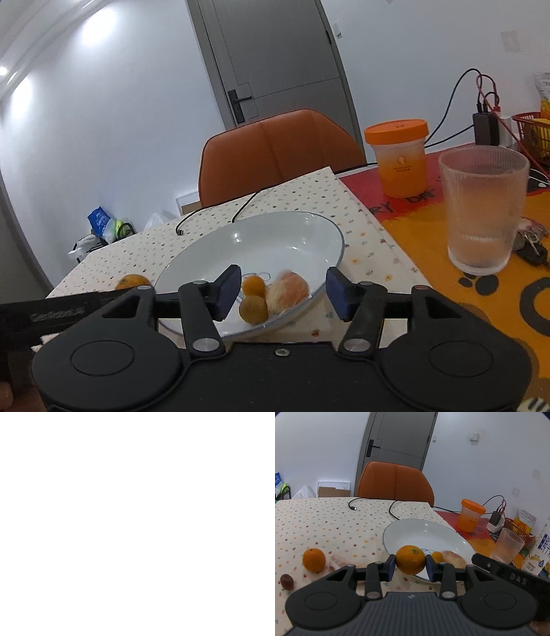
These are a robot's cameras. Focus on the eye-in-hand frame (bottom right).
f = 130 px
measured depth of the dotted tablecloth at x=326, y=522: 11.3 inches
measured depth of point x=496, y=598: 1.9 inches
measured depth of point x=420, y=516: 18.5 inches
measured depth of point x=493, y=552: 12.5 inches
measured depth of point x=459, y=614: 1.7 inches
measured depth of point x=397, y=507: 19.0 inches
